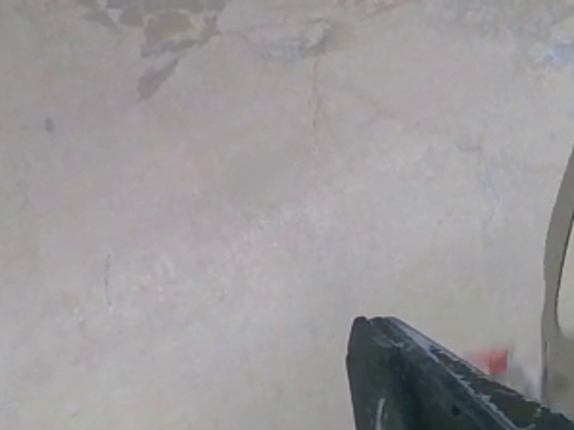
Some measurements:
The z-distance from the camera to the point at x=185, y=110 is 454 mm.
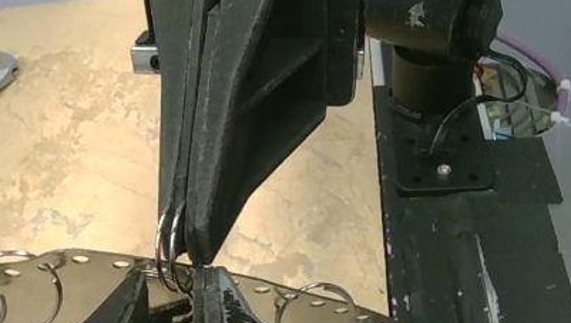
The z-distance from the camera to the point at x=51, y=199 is 515 mm.
